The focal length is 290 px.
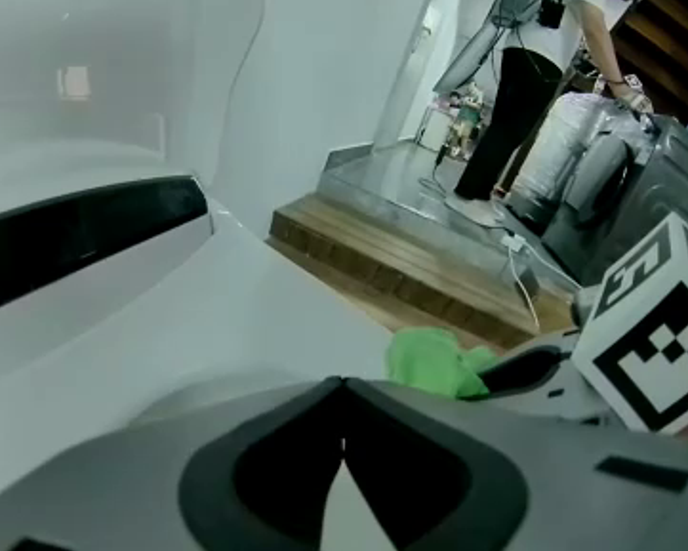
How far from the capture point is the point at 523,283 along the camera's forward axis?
1.06 meters

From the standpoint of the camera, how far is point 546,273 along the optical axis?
1.09 m

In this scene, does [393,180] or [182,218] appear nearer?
[182,218]

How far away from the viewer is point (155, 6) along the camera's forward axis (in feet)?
0.54

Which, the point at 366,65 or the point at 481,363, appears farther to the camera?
the point at 366,65

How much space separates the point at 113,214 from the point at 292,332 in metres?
0.16

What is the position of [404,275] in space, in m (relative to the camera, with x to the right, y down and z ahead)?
(0.196, 0.002, 0.921)

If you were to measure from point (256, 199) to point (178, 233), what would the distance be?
2.130ft

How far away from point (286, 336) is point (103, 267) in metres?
0.14

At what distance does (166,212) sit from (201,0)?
22.4cm

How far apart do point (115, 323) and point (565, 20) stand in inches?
63.09

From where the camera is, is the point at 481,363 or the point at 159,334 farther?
the point at 481,363

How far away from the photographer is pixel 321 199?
45.77 inches

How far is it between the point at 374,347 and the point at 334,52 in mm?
962

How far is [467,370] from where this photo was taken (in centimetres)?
20.2

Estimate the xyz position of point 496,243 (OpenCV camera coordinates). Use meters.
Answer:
(0.675, -0.131, 1.187)

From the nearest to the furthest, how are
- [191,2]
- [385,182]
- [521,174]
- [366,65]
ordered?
[191,2]
[366,65]
[385,182]
[521,174]

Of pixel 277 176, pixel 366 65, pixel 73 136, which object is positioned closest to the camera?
pixel 73 136

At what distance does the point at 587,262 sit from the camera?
3.550 ft

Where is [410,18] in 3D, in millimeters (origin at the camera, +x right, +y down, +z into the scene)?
(405, -1475, 1260)

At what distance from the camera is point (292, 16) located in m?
0.51

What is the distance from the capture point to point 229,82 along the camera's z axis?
0.23 m

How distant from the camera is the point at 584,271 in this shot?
3.567ft
